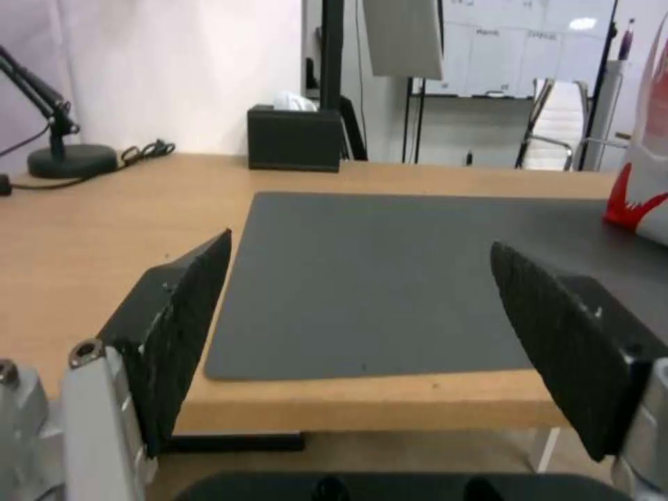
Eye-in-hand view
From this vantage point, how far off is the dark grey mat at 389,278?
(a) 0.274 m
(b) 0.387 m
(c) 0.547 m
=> b
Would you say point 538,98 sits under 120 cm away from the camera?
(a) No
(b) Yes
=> a
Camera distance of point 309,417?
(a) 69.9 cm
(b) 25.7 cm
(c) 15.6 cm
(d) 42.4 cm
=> b
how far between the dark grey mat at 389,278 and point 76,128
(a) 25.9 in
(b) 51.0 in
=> a
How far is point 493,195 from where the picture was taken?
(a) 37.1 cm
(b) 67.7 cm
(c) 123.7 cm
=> b
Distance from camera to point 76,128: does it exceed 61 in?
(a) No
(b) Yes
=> a
